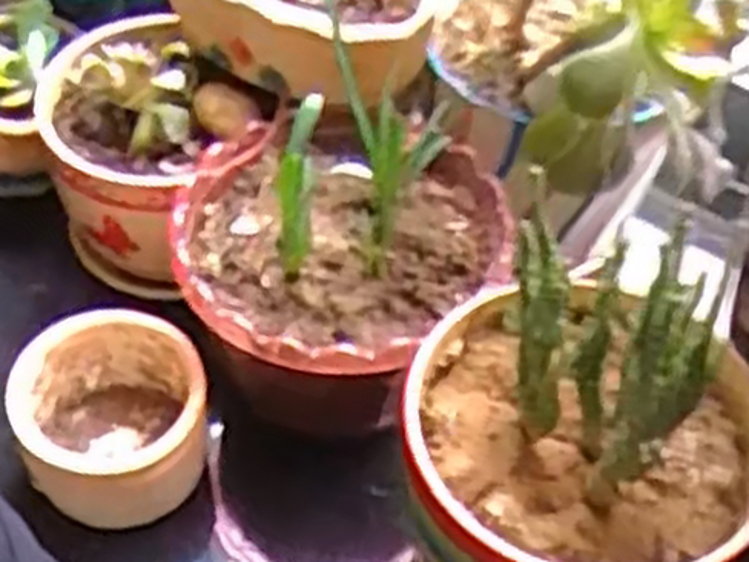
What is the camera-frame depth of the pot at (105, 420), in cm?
55.5
